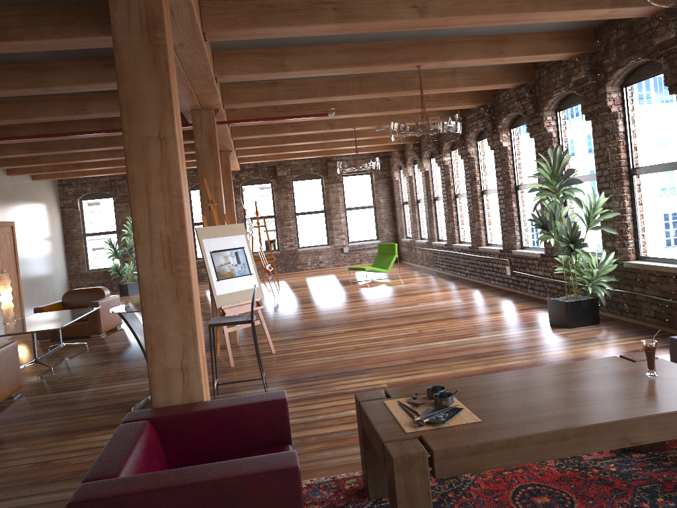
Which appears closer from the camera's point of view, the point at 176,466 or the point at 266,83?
the point at 176,466

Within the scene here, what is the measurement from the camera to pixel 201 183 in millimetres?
7578

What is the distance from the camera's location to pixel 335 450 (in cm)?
386

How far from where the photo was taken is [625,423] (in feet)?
8.21

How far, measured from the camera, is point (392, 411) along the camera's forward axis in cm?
289

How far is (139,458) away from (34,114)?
6.01 m

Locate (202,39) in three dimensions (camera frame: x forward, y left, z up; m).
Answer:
(4.79, 1.11, 1.53)

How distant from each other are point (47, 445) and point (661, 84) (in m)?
6.63

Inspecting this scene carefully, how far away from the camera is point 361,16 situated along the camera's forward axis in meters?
4.89

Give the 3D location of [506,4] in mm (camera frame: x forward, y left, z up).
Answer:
(5065, -1449, 1924)

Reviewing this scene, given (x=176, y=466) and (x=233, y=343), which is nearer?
(x=176, y=466)

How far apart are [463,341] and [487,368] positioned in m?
1.15

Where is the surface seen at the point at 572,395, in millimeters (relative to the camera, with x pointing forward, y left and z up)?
(2857, -1143, -824)

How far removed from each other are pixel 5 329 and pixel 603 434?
6966mm

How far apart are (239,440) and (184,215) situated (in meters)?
1.25

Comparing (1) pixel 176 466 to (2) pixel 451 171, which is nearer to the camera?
(1) pixel 176 466

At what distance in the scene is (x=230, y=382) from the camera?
5248mm

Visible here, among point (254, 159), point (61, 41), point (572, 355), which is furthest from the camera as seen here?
point (254, 159)

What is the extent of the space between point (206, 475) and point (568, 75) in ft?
22.3

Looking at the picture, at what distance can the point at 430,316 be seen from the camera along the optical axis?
824 cm

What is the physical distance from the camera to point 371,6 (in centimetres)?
490

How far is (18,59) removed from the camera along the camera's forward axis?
5800mm

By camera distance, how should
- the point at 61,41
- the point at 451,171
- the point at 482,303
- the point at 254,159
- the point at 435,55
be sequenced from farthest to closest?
the point at 254,159, the point at 451,171, the point at 482,303, the point at 435,55, the point at 61,41
